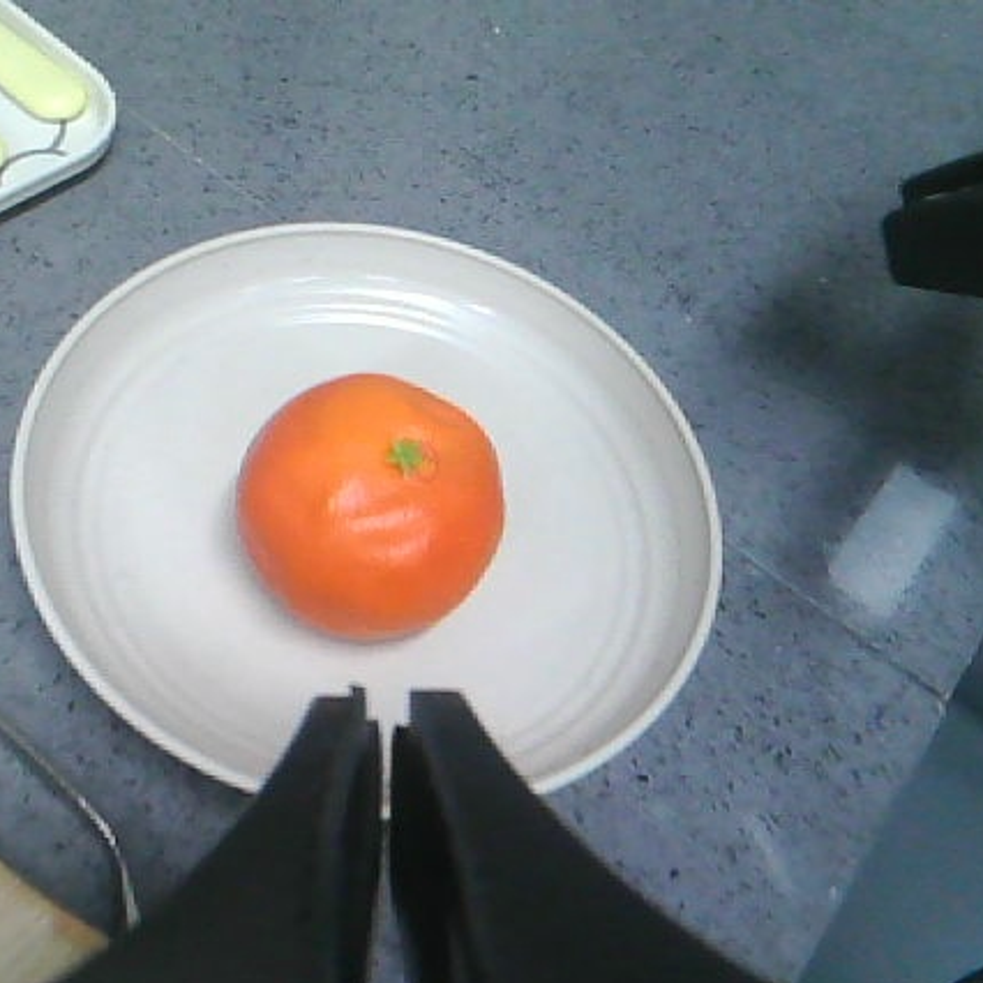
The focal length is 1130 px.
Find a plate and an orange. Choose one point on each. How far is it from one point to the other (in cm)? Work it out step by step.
Plate: pixel (578, 635), depth ≈ 32.8 cm
Orange: pixel (368, 485), depth ≈ 27.9 cm
Difference across the image ≈ 7.4 cm
Depth difference = 32.8 - 27.9 = 4.9 cm
Distance = sqrt(difference across the image^2 + depth difference^2) = sqrt(7.4^2 + 4.9^2) = 8.9 cm
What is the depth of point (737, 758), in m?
0.316
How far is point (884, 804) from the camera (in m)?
0.316
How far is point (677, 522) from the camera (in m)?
0.339
